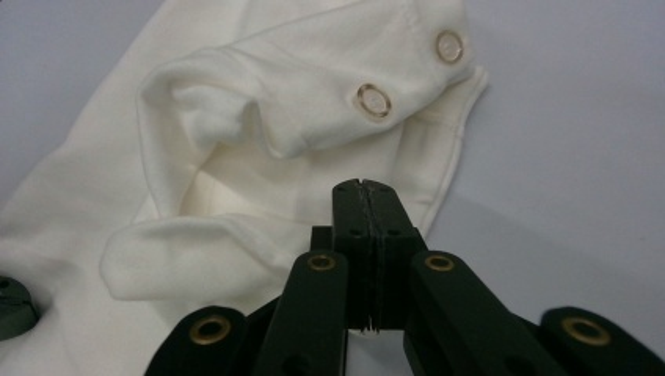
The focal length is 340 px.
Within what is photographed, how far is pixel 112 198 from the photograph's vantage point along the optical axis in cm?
14.7

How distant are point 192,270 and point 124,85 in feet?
0.313

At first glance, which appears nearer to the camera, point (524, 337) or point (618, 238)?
point (524, 337)

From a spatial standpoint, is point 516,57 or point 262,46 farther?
point 516,57

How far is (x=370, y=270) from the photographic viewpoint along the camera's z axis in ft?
0.263

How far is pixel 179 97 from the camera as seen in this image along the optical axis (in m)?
0.106

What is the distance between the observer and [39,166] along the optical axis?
0.471ft

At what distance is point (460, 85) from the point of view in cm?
12.9

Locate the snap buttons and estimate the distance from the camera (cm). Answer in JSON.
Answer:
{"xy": [374, 99], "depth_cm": 11.6}

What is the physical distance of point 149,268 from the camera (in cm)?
10.5

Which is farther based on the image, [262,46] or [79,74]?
[79,74]

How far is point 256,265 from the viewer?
0.347 ft

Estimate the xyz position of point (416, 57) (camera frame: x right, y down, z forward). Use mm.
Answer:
(29, -46, 119)

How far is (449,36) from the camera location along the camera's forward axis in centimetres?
12.3

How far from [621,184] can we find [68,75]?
1.013ft

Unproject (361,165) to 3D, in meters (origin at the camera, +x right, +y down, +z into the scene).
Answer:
(0.011, -0.008, 0.122)

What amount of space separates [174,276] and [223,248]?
17mm

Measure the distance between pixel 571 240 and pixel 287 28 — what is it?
0.118m
